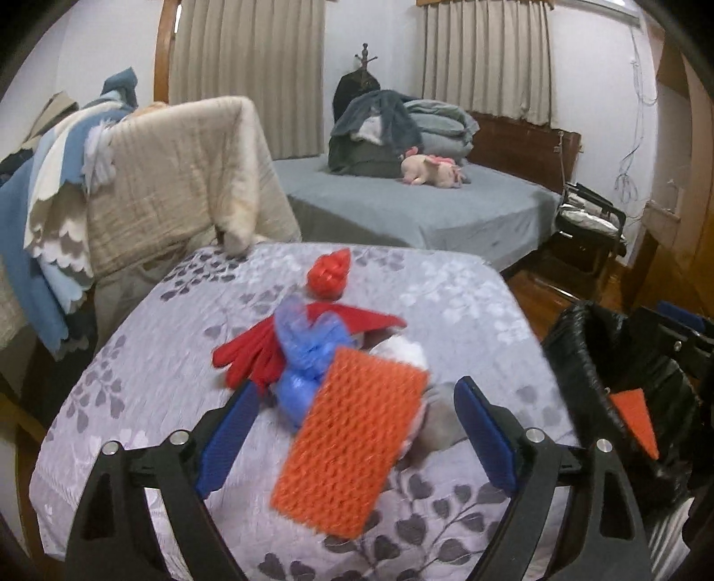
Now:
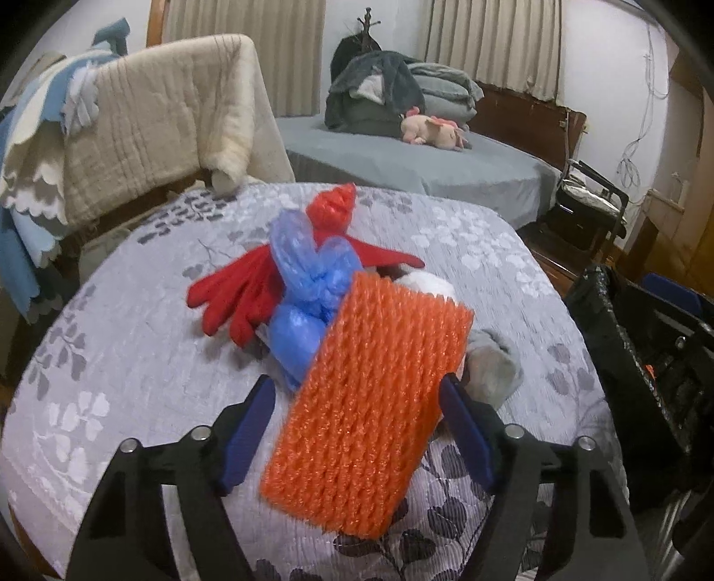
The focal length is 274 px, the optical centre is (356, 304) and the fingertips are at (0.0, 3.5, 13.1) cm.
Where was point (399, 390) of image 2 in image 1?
[368, 433]
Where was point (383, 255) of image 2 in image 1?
[371, 319]
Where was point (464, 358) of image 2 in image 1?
[423, 408]
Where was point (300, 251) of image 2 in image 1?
[297, 331]
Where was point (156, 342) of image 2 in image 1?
[187, 392]
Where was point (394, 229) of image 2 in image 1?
[385, 288]
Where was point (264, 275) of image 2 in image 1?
[272, 346]
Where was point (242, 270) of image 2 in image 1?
[255, 339]
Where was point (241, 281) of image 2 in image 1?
[255, 349]
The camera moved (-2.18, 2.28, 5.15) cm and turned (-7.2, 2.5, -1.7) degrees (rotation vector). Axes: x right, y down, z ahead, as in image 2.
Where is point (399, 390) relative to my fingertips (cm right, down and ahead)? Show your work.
Match in image 1: (368, 433)
Lens distortion: small
Corrected for the turn = (368, 433) rotated by (7.2, -2.5, 1.7) degrees = (353, 393)
Parallax in x = 353 − 399 = -46 px
Pixels from centre = 353 − 356 = -3 px
Depth = (focal length × move right − pixels from centre × move ahead) / parallax = (274 × (-2.18) − (-3) × 5.15) / (-46) = (-597.32 − (-15.45)) / (-46) = -581.87 / (-46) = 12.6 cm
Right of the camera ≈ 2.1 cm
Down from the camera ≈ 4.2 cm
From the fingertips = (right, down, depth) − fingertips = (2.1, 4.2, 12.6) − (0.0, 3.5, 13.1) = (2.1, 0.7, -0.5) cm
Between the fingers? maybe
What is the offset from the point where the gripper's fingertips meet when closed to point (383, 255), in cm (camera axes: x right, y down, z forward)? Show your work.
Match in image 1: (371, 319)
Lens distortion: small
Corrected for the turn = (371, 319) rotated by (7.2, -2.5, 1.7) degrees = (359, 285)
Parallax in y = 285 − 255 = 30 px
Pixels from centre = 285 − 304 = -19 px
Depth = (focal length × move down − pixels from centre × move ahead) / parallax = (274 × 2.28 − (-19) × 5.15) / 30 = (624.72 − (-97.85)) / 30 = 722.57 / 30 = 24.1 cm
Right of the camera ≈ 2.5 cm
Down from the camera ≈ -4.4 cm
From the fingertips = (right, down, depth) − fingertips = (2.5, -4.4, 24.1) − (0.0, 3.5, 13.1) = (2.5, -7.9, 11.0) cm
Between the fingers? no
